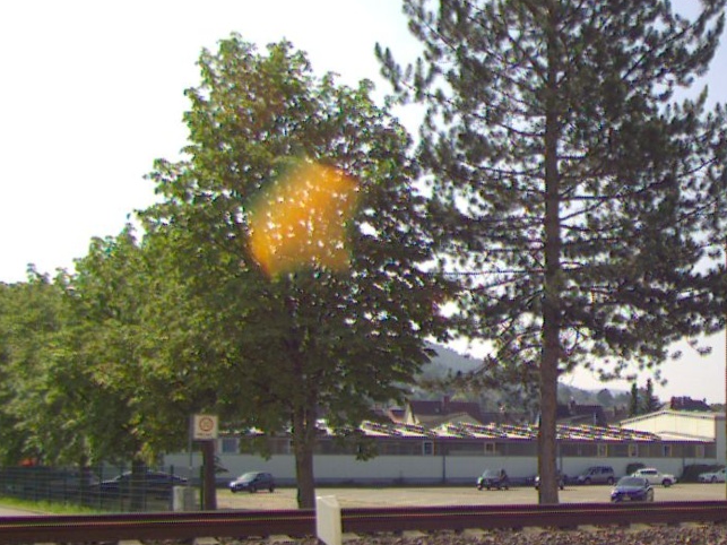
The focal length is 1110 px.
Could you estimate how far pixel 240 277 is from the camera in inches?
1011

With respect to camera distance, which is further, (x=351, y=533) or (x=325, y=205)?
(x=325, y=205)

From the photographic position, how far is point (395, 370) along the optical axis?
27582mm

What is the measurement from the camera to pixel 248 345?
27871mm

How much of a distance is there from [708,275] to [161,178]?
44.3 feet

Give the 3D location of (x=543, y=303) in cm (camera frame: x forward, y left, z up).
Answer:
(2471, -401, -61)

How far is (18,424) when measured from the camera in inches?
2190

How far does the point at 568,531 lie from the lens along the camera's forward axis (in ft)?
34.3

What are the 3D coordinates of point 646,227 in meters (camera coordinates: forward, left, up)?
(25.34, -6.50, 1.06)

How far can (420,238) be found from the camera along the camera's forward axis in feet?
94.9

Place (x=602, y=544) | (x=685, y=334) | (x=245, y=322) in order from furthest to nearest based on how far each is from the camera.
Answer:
(x=685, y=334)
(x=245, y=322)
(x=602, y=544)

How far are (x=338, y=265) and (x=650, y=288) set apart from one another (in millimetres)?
7461

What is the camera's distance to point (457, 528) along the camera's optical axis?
10557mm

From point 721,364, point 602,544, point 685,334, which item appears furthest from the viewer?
point 721,364

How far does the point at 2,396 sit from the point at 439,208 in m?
35.9

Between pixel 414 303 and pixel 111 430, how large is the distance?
15671 millimetres

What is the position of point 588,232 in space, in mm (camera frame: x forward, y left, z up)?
(25992, -5282, 942)

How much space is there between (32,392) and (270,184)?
20.0 meters

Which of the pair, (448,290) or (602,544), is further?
(448,290)

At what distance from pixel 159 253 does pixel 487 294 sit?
860cm

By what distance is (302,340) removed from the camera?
28.6m

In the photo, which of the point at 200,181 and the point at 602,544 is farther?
the point at 200,181

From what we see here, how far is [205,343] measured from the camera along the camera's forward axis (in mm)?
24900
